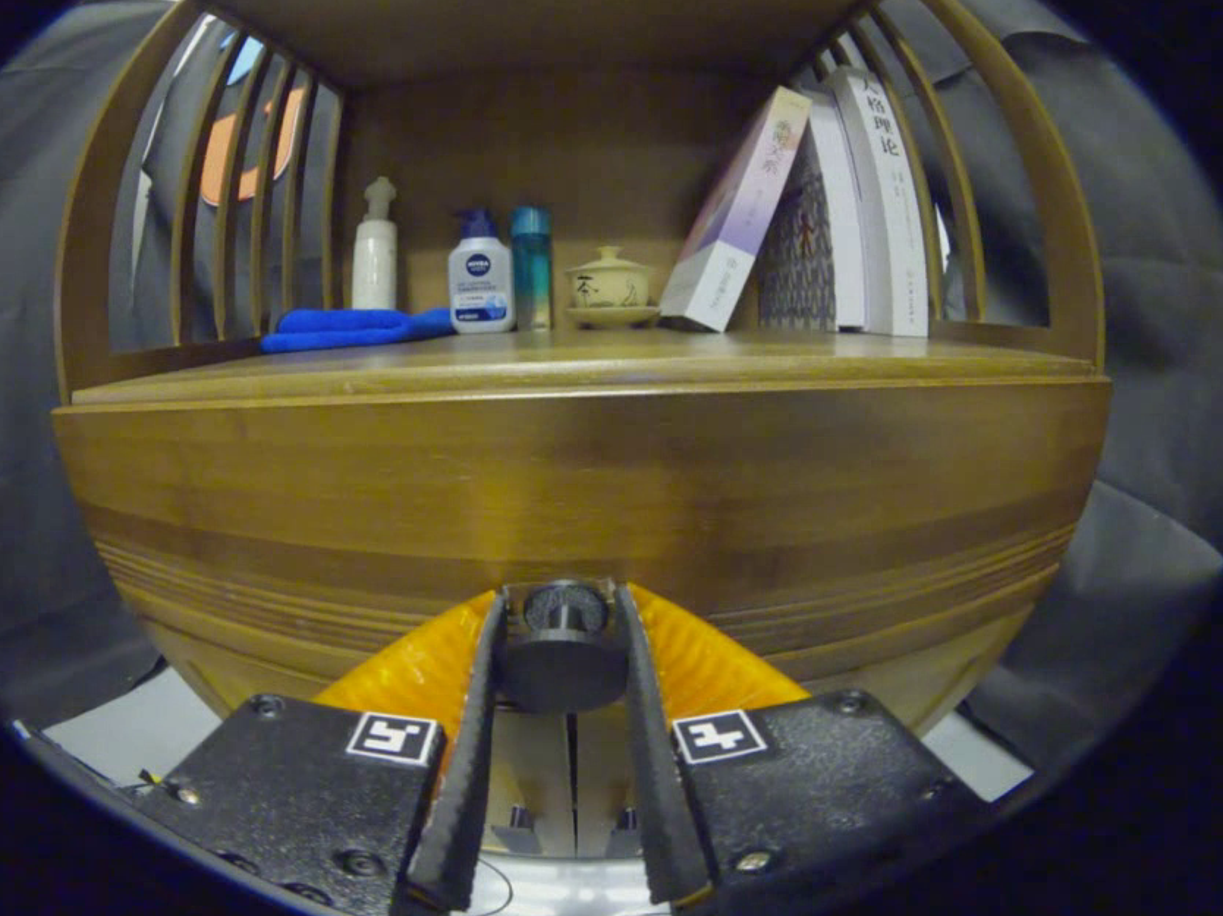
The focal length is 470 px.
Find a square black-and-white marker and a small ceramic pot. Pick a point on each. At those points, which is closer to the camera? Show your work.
Square black-and-white marker: pixel (713, 736), depth ≈ 5.8 cm
Small ceramic pot: pixel (609, 282), depth ≈ 37.0 cm
Depths: 5.8 < 37.0
Closer: square black-and-white marker
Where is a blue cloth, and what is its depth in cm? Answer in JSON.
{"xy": [316, 330], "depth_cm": 32.3}
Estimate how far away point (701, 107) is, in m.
0.406
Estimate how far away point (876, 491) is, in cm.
12.5
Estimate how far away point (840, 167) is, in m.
0.264
